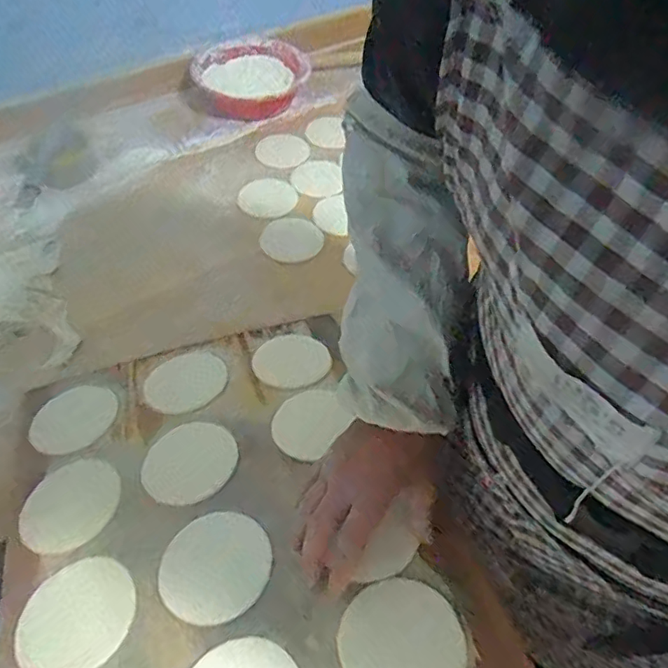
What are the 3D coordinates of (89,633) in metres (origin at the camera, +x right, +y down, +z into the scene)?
(-0.195, 0.239, 0.437)

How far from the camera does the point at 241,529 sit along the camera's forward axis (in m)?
0.495

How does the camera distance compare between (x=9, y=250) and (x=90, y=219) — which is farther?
(x=90, y=219)

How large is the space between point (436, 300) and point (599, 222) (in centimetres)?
24.8

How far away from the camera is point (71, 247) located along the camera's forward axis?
2.572 ft

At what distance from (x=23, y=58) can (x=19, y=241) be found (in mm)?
255

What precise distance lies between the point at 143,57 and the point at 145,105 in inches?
3.02

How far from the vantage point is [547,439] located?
0.294 meters

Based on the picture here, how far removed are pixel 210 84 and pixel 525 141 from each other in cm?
90.0

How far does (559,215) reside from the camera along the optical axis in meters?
0.185

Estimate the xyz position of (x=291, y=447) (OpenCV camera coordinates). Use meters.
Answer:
(-0.043, 0.116, 0.558)

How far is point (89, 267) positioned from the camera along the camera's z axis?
77.5 cm

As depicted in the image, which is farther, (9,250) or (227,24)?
(227,24)

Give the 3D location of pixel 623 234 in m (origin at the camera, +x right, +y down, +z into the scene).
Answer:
(0.090, -0.031, 0.169)

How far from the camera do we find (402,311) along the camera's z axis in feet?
1.398

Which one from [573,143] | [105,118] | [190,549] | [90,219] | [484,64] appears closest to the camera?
[573,143]

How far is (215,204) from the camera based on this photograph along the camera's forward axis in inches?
34.10

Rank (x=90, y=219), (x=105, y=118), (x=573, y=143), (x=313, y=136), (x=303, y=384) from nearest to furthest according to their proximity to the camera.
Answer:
1. (x=573, y=143)
2. (x=303, y=384)
3. (x=90, y=219)
4. (x=105, y=118)
5. (x=313, y=136)

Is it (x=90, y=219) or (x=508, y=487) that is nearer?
(x=508, y=487)

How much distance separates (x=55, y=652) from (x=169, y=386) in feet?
0.911

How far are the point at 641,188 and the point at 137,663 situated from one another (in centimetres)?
46.4

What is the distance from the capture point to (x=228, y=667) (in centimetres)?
41.4

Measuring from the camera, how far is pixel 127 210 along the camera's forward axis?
83.5 cm
